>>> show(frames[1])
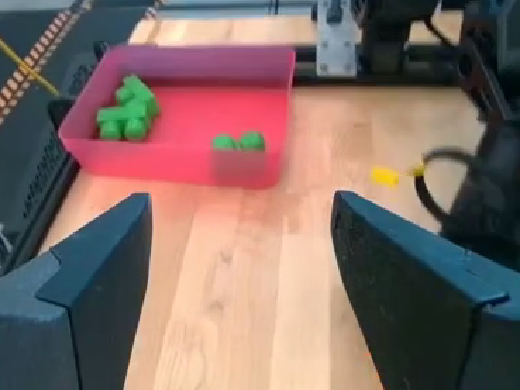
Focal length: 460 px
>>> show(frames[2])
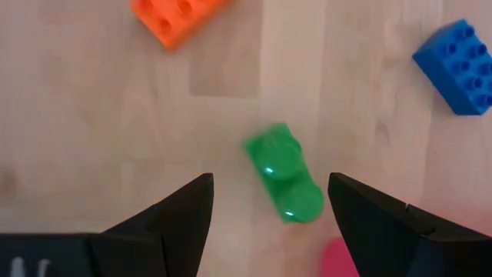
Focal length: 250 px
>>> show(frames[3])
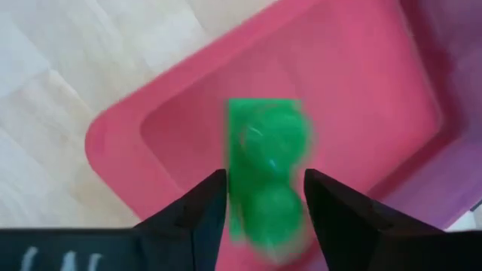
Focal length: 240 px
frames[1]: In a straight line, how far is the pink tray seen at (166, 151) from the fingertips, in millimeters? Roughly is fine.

Something like 376 mm.

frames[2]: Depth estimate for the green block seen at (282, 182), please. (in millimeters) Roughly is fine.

It's about 151 mm away.

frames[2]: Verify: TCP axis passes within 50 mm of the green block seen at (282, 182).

yep

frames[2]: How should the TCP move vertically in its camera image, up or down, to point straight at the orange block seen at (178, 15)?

It's up.

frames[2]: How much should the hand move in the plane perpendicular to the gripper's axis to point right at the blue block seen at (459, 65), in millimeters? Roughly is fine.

Shift 137 mm right and 44 mm up.

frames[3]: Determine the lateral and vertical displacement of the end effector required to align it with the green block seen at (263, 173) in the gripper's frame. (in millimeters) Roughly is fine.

3 mm left and 12 mm up, roughly.

